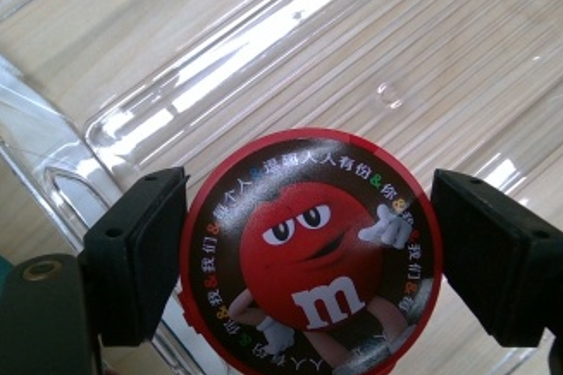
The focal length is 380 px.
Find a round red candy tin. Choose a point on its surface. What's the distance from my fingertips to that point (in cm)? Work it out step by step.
Where the fingertips would meet: at (317, 201), depth ≈ 11.2 cm
Round red candy tin: at (310, 248), depth ≈ 7.5 cm
Forward = object depth − fingertip depth = 7.5 − 11.2 = -3.7 cm
Right of the fingertips ≈ -0.5 cm
Down from the fingertips ≈ 0.9 cm
Straight-line distance = √(forward² + right² + down²) = √((-3.7)² + (-0.5)² + 0.9²) = 3.8 cm
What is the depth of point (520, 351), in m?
0.179
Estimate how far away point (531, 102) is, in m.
0.188
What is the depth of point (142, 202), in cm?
7.8
